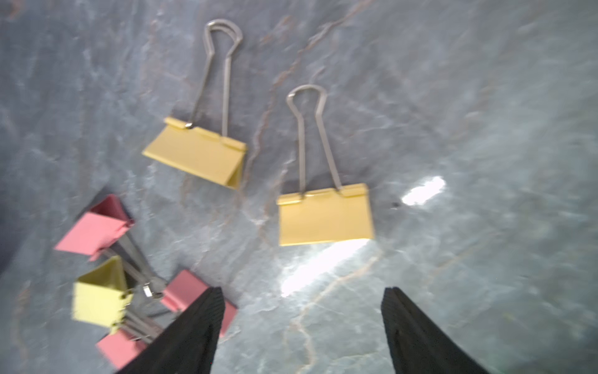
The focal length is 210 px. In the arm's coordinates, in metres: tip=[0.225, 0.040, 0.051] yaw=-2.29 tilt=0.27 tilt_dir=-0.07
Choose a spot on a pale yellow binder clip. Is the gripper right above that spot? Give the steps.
Pale yellow binder clip: pixel (329, 214)
Going straight down, the gripper lands at: (312, 249)
Offset right in the image ≈ 0.010 m
Offset up in the image ≈ 0.028 m
Image right, in the arm's axes = (cos(yaw), sin(yaw)) = (cos(-2.29), sin(-2.29)) = (-0.659, -0.752)
Image up, in the arm's axes = (-sin(yaw), cos(yaw)) = (0.752, -0.659)
Move = offset right * image right + offset up * image up = 0.010 * (-0.659, -0.752) + 0.028 * (0.752, -0.659) = (0.014, -0.026) m
Goal = tip + move = (0.225, 0.040) + (0.014, -0.026) = (0.239, 0.014) m
Length of the move = sqrt(0.014^2 + (-0.026)^2) = 0.030 m
Lined up (within 0.02 m)? 0.030 >= 0.02, so no
